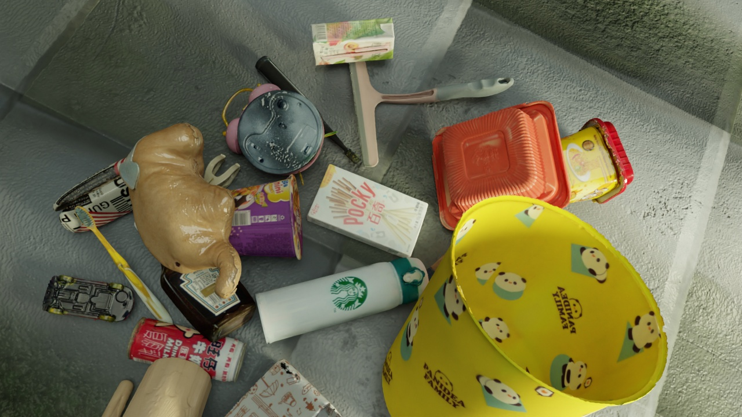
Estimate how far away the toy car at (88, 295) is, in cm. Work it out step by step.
Endpoints: (45, 293), (133, 306)
True size ~ 11.3 cm
Size in pixels = sqrt((133 - 45)**2 + (306 - 293)**2) = 89 px
Focal length ~ 530 px
Distance from the camera = focal length * true size / size in pixels = 530 * 11.3 / 89 = 67.3 cm
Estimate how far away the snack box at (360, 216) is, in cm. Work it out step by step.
Endpoints: (317, 191), (420, 232)
True size ~ 15.7 cm
Size in pixels = sqrt((420 - 317)**2 + (232 - 191)**2) = 111 px
Distance from the camera = focal length * true size / size in pixels = 530 * 15.7 / 111 = 75.0 cm
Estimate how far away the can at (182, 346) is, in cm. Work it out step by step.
Endpoints: (130, 337), (242, 364)
True size ~ 14.3 cm
Size in pixels = sqrt((242 - 130)**2 + (364 - 337)**2) = 115 px
Distance from the camera = focal length * true size / size in pixels = 530 * 14.3 / 115 = 65.9 cm
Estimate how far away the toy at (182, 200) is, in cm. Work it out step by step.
Endpoints: (145, 136), (227, 297)
True size ~ 21.4 cm
Size in pixels = sqrt((227 - 145)**2 + (297 - 136)**2) = 181 px
Distance from the camera = focal length * true size / size in pixels = 530 * 21.4 / 181 = 62.7 cm
